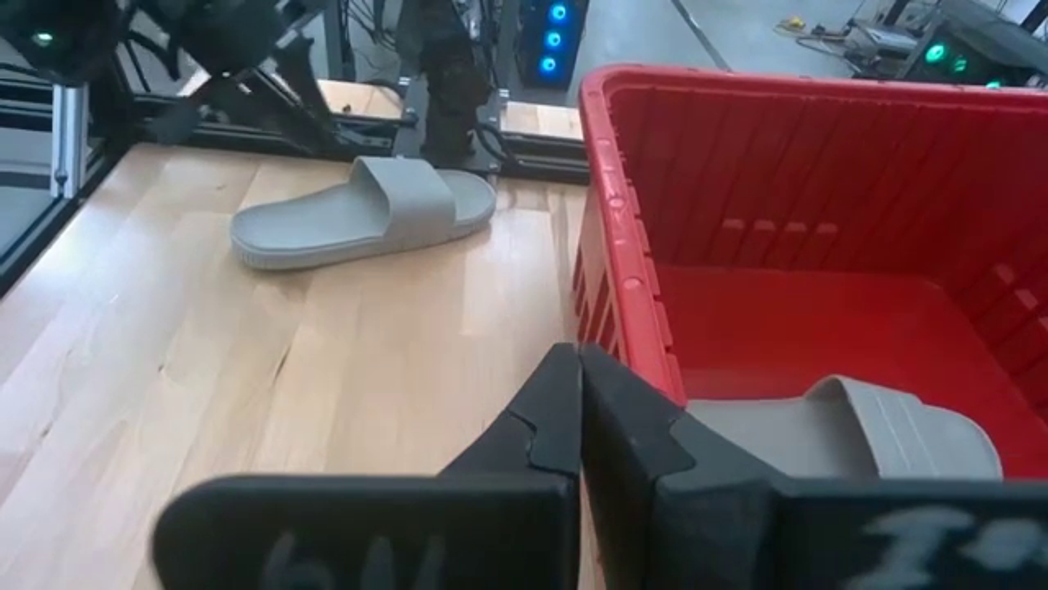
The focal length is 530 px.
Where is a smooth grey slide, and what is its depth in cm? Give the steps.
Pixel: (405, 205)
Edges: (231, 230), (489, 185)
Apparent size = sqrt((489 - 231)^2 + (230 - 185)^2) = 262 px
True size ≈ 26.0 cm
Depth = focal length * true size / apparent size = 530 * 26.0 / 262 = 52.6 cm
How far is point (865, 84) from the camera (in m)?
0.43
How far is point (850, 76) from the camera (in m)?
3.23
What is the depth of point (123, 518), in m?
0.34
